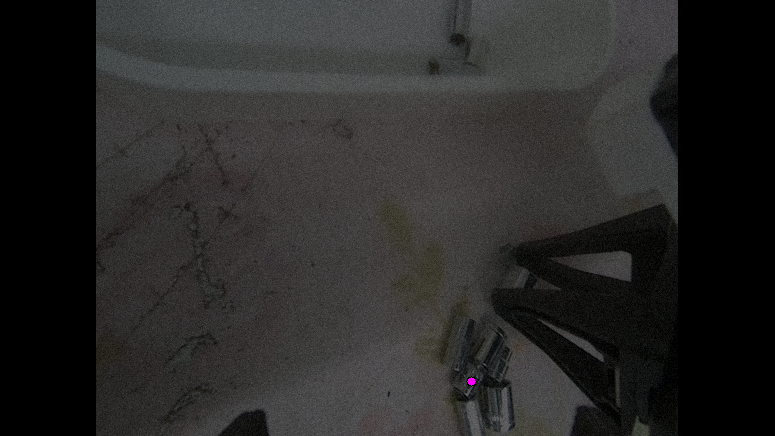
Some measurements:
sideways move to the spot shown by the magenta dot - Right: 2.8 cm.
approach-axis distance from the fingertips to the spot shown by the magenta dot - 8.0 cm.
